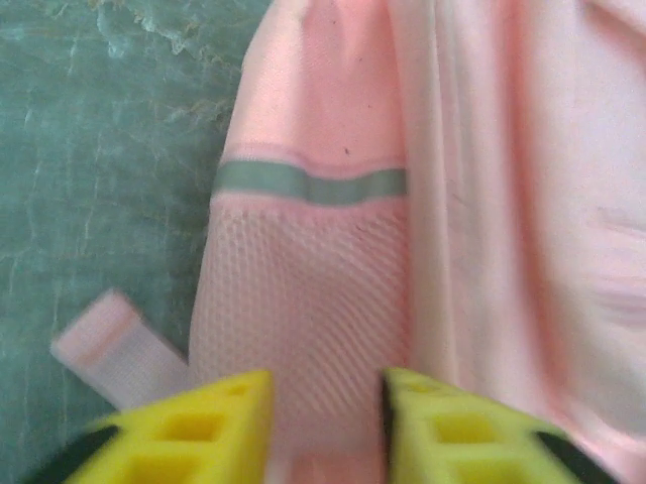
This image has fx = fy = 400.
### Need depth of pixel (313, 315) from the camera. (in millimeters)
109 mm.

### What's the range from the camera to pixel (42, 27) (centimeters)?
14.6 cm.

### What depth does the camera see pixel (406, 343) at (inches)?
4.2 in.

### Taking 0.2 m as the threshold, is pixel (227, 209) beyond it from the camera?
No.

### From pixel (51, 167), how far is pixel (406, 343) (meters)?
0.135 m.

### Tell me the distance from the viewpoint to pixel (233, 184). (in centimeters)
10.8 cm.

